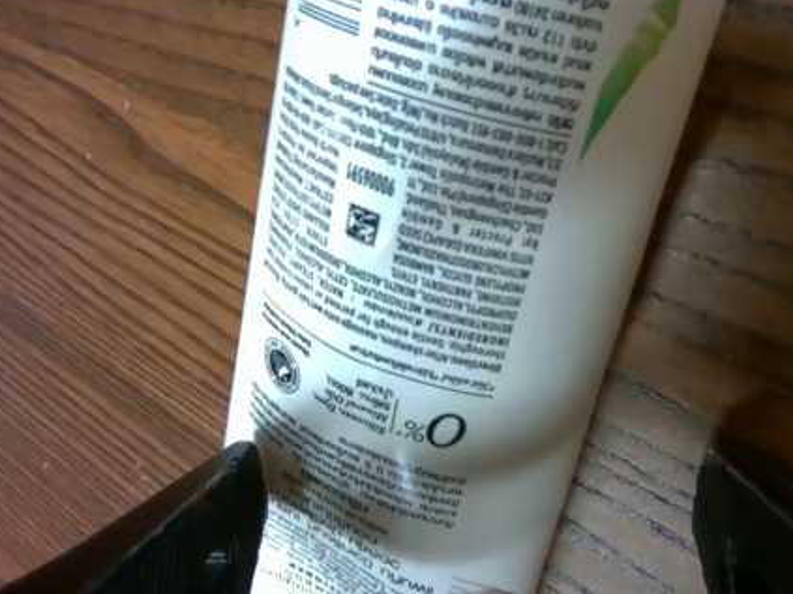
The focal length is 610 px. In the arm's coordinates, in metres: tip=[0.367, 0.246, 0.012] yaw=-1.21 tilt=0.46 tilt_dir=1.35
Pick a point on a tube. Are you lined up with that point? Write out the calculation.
Tube: pixel (495, 47)
Going straight down, the gripper lands at: (474, 477)
Error right in the picture ≈ 0.011 m
Error up in the picture ≈ 0.061 m
Picture right, in the arm's axes = (cos(yaw), sin(yaw)) = (cos(-1.21), sin(-1.21)) = (0.353, -0.936)
Picture up, in the arm's axes = (-sin(yaw), cos(yaw)) = (0.936, 0.353)
Move = error right × picture right + error up × picture up = 0.011 × (0.353, -0.936) + 0.061 × (0.936, 0.353) = (0.061, 0.011) m
New position = tip + move = (0.367, 0.246) + (0.061, 0.011) = (0.428, 0.257) m
Length of the move = √(0.061² + 0.011²) = 0.062 m
Lined up (within 0.02 m)? 0.062 ≥ 0.02, so no
